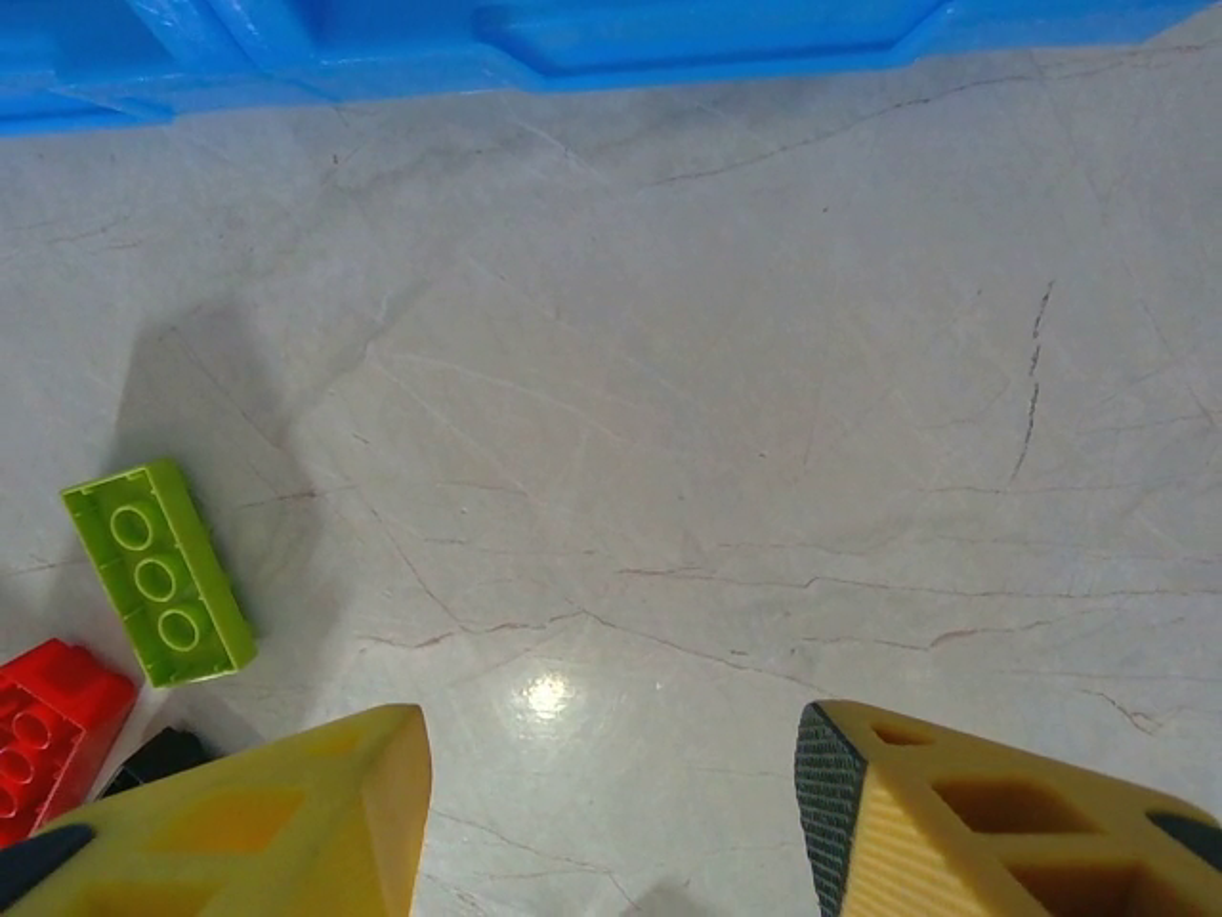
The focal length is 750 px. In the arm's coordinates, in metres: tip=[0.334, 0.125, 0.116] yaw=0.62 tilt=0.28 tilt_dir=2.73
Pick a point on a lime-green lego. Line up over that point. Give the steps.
Lime-green lego: pixel (142, 530)
Going straight down, the gripper lands at: (671, 511)
Offset right in the image ≈ -0.150 m
Offset up in the image ≈ -0.009 m
Image right, in the arm's axes = (cos(yaw), sin(yaw)) = (cos(0.62), sin(0.62)) = (0.814, 0.581)
Image up, in the arm's axes = (-sin(yaw), cos(yaw)) = (-0.581, 0.814)
Move = offset right × image right + offset up × image up = -0.150 × (0.814, 0.581) + (-0.009) × (-0.581, 0.814) = (-0.117, -0.094) m
Target = tip + move = (0.334, 0.125) + (-0.117, -0.094) = (0.217, 0.031) m
Distance to move = √((-0.117)² + (-0.094)²) = 0.150 m
Lined up to begin with (within 0.02 m)? 0.150 ≥ 0.02, so no
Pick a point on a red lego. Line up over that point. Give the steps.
Red lego: pixel (65, 705)
Going straight down, the gripper lands at: (671, 511)
Offset right in the image ≈ -0.174 m
Offset up in the image ≈ -0.059 m
Image right, in the arm's axes = (cos(yaw), sin(yaw)) = (cos(0.62), sin(0.62)) = (0.814, 0.581)
Image up, in the arm's axes = (-sin(yaw), cos(yaw)) = (-0.581, 0.814)
Move = offset right × image right + offset up × image up = -0.174 × (0.814, 0.581) + (-0.059) × (-0.581, 0.814) = (-0.107, -0.149) m
Target = tip + move = (0.334, 0.125) + (-0.107, -0.149) = (0.227, -0.024) m
Distance to move = √((-0.107)² + (-0.149)²) = 0.183 m
Lined up to begin with (within 0.02 m)? 0.183 ≥ 0.02, so no
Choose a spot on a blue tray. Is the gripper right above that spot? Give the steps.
Blue tray: pixel (83, 62)
Going straight down, the gripper lands at: (671, 511)
Offset right in the image ≈ -0.099 m
Offset up in the image ≈ 0.097 m
Image right, in the arm's axes = (cos(yaw), sin(yaw)) = (cos(0.62), sin(0.62)) = (0.814, 0.581)
Image up, in the arm's axes = (-sin(yaw), cos(yaw)) = (-0.581, 0.814)
Move = offset right × image right + offset up × image up = -0.099 × (0.814, 0.581) + 0.097 × (-0.581, 0.814) = (-0.137, 0.021) m
Target = tip + move = (0.334, 0.125) + (-0.137, 0.021) = (0.197, 0.146) m
Distance to move = √((-0.137)² + 0.021²) = 0.139 m
Lined up (within 0.02 m)? 0.139 ≥ 0.02, so no
